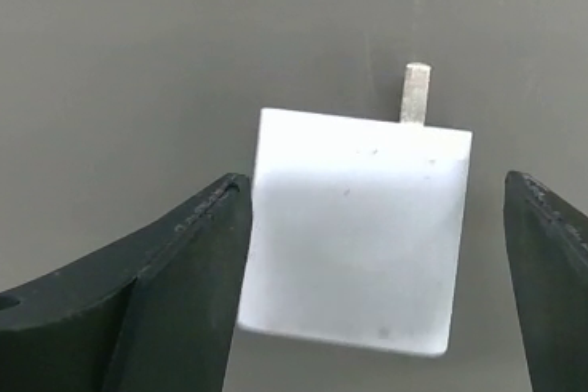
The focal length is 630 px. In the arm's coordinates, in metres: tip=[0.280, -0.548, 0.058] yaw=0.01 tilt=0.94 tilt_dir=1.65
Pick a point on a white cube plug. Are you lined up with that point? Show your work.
White cube plug: pixel (360, 229)
Where the gripper would land if lowered vertically: (374, 190)
Gap right in the image ≈ -0.003 m
Gap up in the image ≈ -0.010 m
Image right, in the arm's axes = (cos(yaw), sin(yaw)) = (cos(0.01), sin(0.01)) = (1.000, 0.010)
Image up, in the arm's axes = (-sin(yaw), cos(yaw)) = (-0.010, 1.000)
Move = gap right × image right + gap up × image up = -0.003 × (1.000, 0.010) + (-0.010) × (-0.010, 1.000) = (-0.003, -0.010) m
Goal = tip + move = (0.280, -0.548) + (-0.003, -0.010) = (0.277, -0.558) m
Distance to move = √((-0.003)² + (-0.010)²) = 0.010 m
Lined up (within 0.02 m)? 0.010 < 0.02, so yes
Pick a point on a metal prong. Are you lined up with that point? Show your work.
Metal prong: pixel (416, 93)
Where the gripper would land if lowered vertically: (374, 190)
Gap right in the image ≈ 0.009 m
Gap up in the image ≈ 0.024 m
Image right, in the arm's axes = (cos(yaw), sin(yaw)) = (cos(0.01), sin(0.01)) = (1.000, 0.010)
Image up, in the arm's axes = (-sin(yaw), cos(yaw)) = (-0.010, 1.000)
Move = gap right × image right + gap up × image up = 0.009 × (1.000, 0.010) + 0.024 × (-0.010, 1.000) = (0.009, 0.024) m
Goal = tip + move = (0.280, -0.548) + (0.009, 0.024) = (0.289, -0.524) m
Distance to move = √(0.009² + 0.024²) = 0.026 m
Lined up (within 0.02 m)? 0.026 ≥ 0.02, so no
